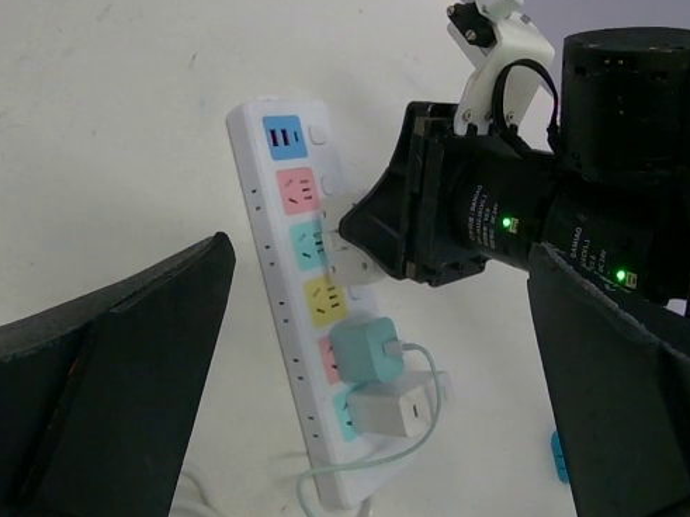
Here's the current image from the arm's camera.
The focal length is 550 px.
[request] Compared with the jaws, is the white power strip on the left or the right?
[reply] Left.
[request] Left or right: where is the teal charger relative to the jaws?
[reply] Left.
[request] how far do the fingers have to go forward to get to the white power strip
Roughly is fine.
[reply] 201mm.
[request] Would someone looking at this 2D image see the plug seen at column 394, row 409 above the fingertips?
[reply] No.
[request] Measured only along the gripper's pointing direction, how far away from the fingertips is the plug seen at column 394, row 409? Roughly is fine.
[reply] 36mm.
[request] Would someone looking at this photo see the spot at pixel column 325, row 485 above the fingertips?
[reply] No.
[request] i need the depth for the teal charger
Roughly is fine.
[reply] 378mm.
